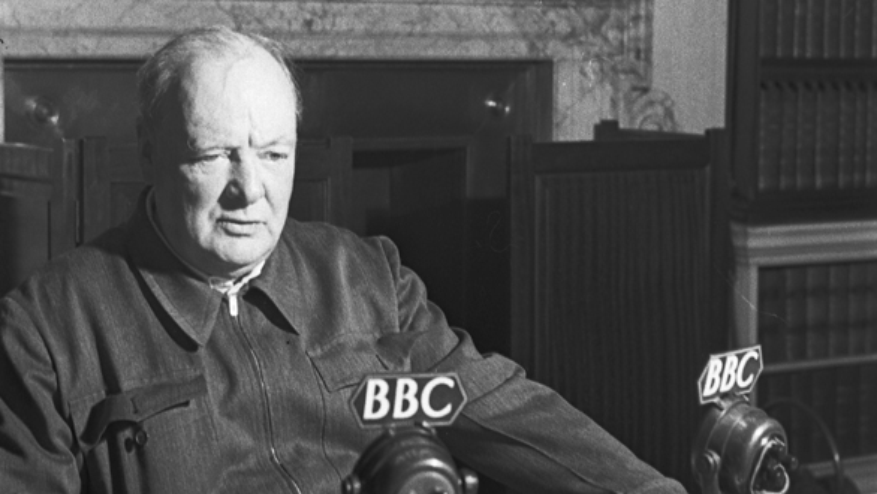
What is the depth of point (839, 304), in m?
3.496
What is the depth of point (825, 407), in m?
3.549
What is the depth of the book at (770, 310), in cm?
340.4
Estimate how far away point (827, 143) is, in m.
3.389
